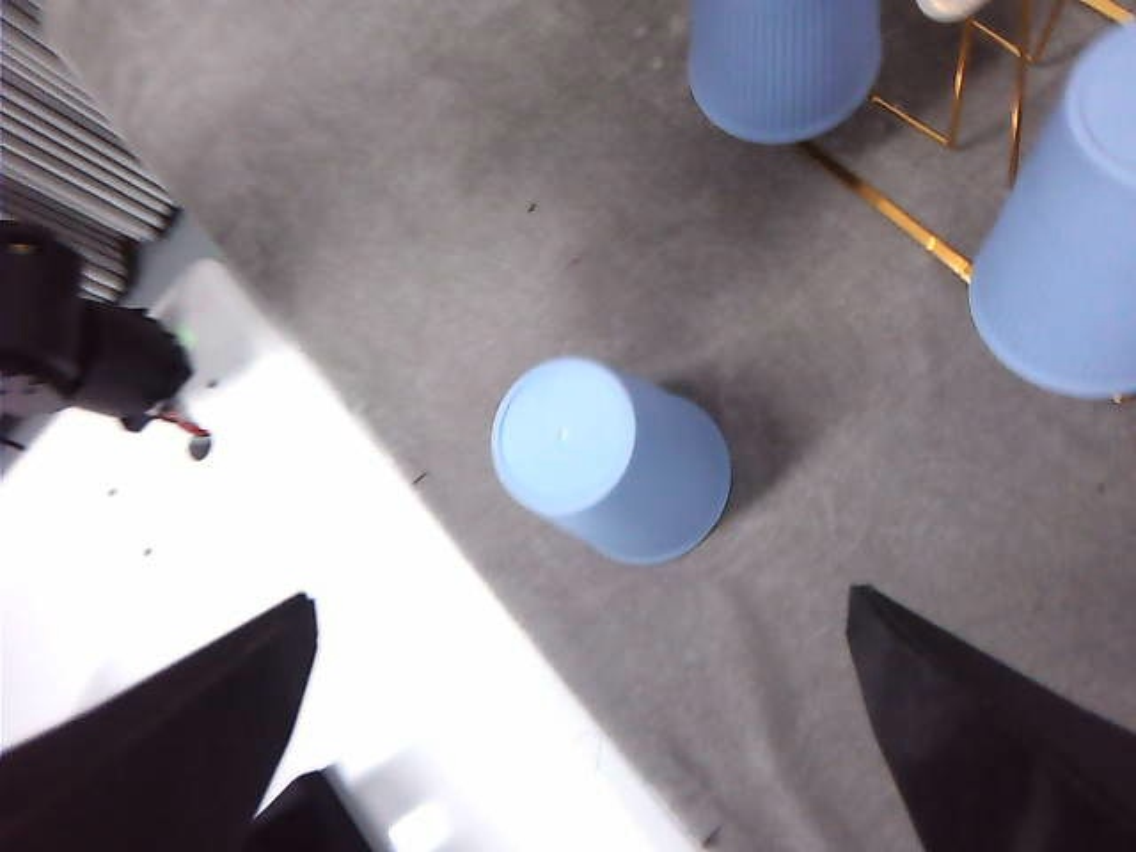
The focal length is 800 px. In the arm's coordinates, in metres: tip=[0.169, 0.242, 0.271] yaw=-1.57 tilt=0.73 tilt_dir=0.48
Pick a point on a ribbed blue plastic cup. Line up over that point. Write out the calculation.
Ribbed blue plastic cup: at (616, 460)
Going straight down, the gripper lands at: (801, 635)
Offset right in the image ≈ -0.044 m
Offset up in the image ≈ 0.056 m
Image right, in the arm's axes = (cos(yaw), sin(yaw)) = (cos(-1.57), sin(-1.57)) = (0.001, -1.000)
Image up, in the arm's axes = (-sin(yaw), cos(yaw)) = (1.000, 0.001)
Move = offset right × image right + offset up × image up = -0.044 × (0.001, -1.000) + 0.056 × (1.000, 0.001) = (0.056, 0.044) m
Goal = tip + move = (0.169, 0.242) + (0.056, 0.044) = (0.225, 0.286) m
Length of the move = √(0.056² + 0.044²) = 0.071 m
Already lined up (within 0.02 m)? 0.071 ≥ 0.02, so no
